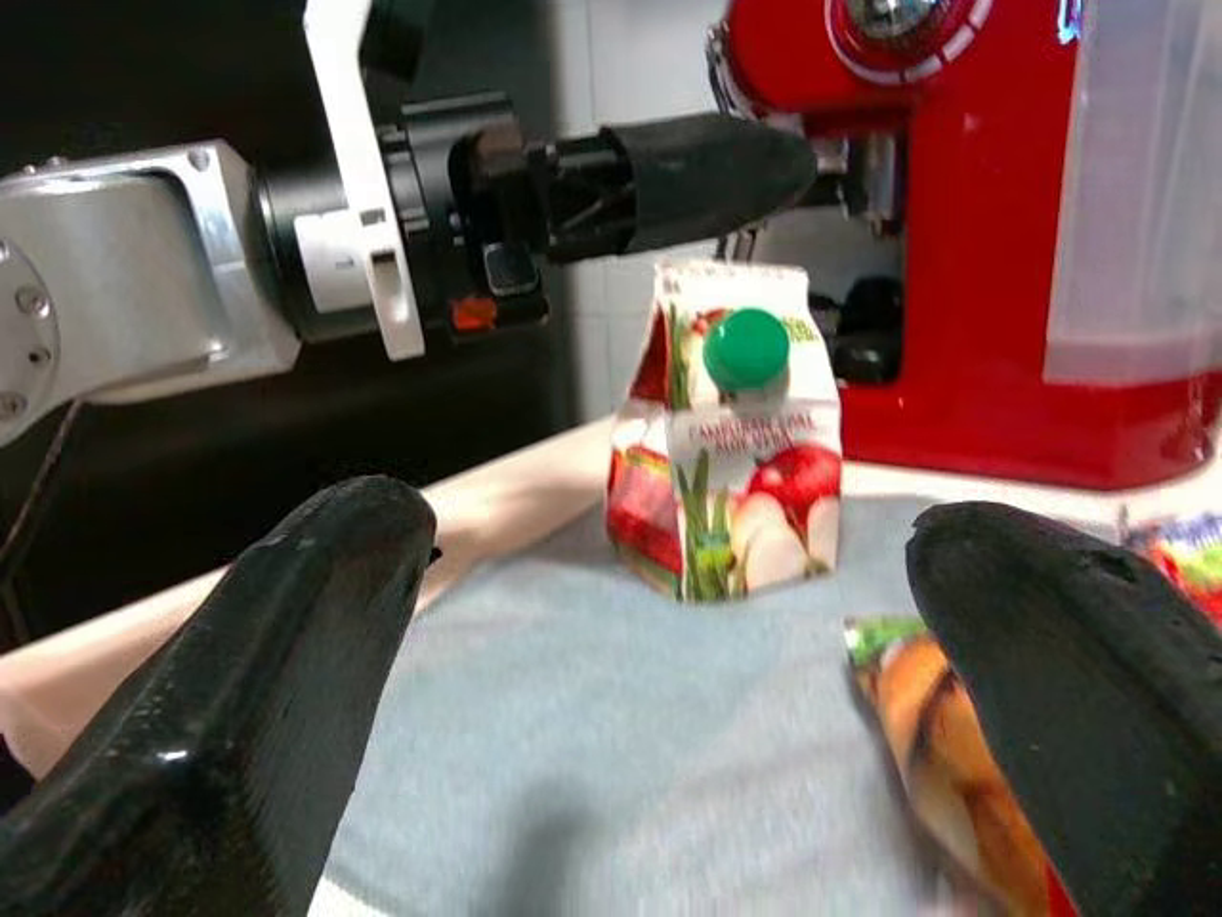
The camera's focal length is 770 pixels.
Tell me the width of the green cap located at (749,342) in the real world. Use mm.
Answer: 30
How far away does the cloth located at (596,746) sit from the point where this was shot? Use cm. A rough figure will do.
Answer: 20
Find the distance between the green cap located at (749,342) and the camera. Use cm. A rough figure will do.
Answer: 27
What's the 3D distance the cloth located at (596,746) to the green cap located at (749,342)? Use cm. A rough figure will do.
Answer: 14
